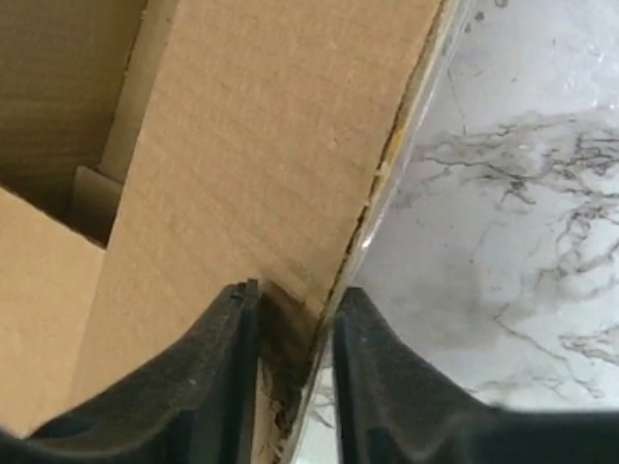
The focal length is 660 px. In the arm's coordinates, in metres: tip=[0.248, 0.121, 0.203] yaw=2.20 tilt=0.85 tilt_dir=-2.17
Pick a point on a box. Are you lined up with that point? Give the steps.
Box: at (192, 7)
Going straight down, the gripper lands at: (300, 301)
Gap right in the image: about -0.050 m
Gap up in the image: about 0.078 m
Image right, in the arm's axes = (cos(yaw), sin(yaw)) = (cos(2.20), sin(2.20)) = (-0.589, 0.808)
Image up, in the arm's axes = (-sin(yaw), cos(yaw)) = (-0.808, -0.589)
Move = gap right * image right + gap up * image up = -0.050 * (-0.589, 0.808) + 0.078 * (-0.808, -0.589) = (-0.034, -0.086) m
New position = tip + move = (0.248, 0.121) + (-0.034, -0.086) = (0.214, 0.035) m
Length of the move = sqrt((-0.034)^2 + (-0.086)^2) = 0.092 m
Lined up (within 0.02 m)? 0.092 >= 0.02, so no
